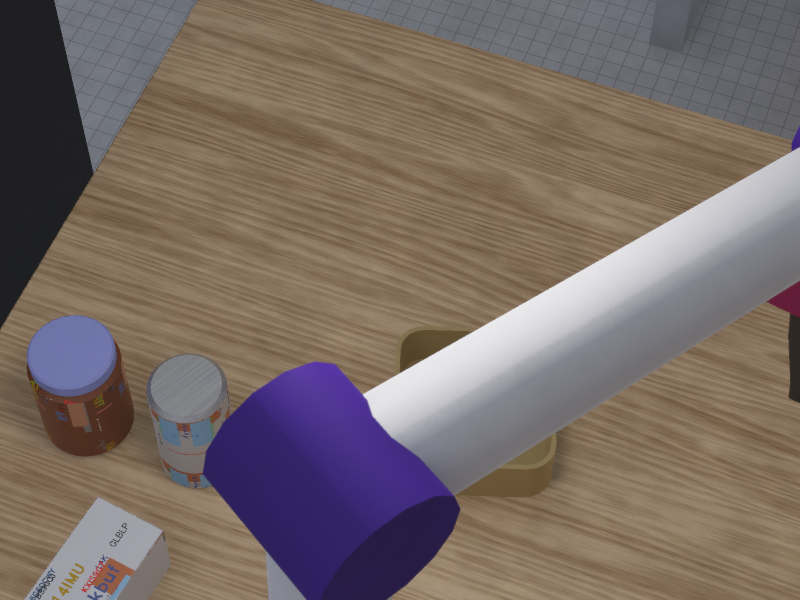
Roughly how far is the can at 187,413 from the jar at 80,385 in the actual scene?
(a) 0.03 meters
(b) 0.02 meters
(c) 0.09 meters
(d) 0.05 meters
(c)
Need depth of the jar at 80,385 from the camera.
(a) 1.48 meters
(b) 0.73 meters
(a)
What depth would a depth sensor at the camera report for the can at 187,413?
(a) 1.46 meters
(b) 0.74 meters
(a)
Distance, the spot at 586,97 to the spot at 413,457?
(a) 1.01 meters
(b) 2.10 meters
(a)
